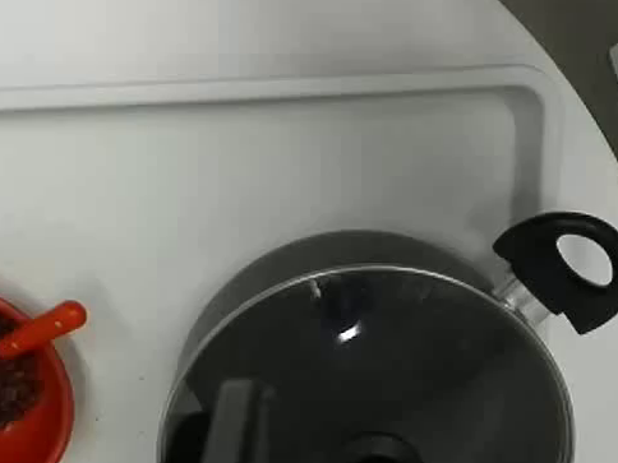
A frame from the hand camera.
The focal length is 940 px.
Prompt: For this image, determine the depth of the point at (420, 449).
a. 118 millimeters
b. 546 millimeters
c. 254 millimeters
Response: b

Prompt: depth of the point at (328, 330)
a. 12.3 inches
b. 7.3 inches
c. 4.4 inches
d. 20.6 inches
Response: d

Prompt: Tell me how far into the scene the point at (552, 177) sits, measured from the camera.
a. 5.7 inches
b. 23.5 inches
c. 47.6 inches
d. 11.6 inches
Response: b

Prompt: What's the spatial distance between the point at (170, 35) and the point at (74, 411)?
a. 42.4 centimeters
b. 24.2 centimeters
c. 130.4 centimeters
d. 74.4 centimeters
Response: b

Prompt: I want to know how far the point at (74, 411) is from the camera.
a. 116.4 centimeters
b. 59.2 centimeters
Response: b

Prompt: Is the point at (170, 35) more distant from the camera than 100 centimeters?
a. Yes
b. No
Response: b

